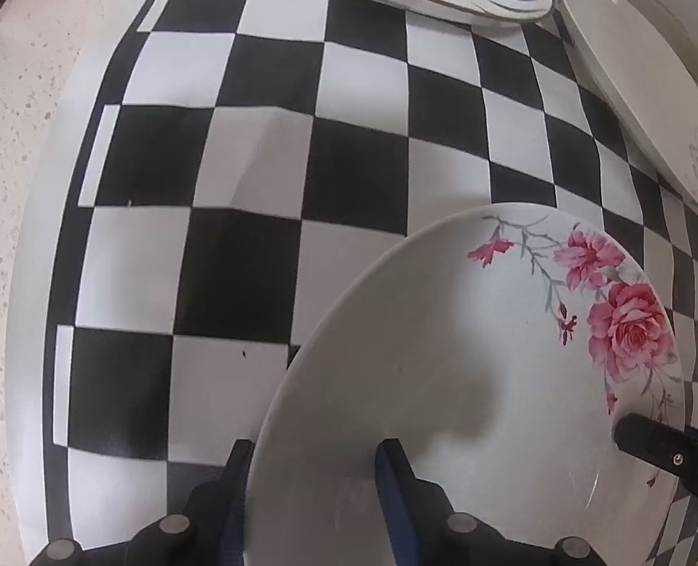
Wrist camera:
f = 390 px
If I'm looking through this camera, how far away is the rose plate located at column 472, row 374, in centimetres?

11.9 centimetres

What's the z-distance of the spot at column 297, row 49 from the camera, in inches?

4.8 inches

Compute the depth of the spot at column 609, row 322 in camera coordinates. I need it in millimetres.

127 millimetres

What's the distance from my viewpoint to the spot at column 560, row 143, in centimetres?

15.1 centimetres

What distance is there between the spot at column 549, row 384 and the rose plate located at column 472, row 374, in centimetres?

3.5 centimetres

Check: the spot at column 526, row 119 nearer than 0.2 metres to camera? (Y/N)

Y

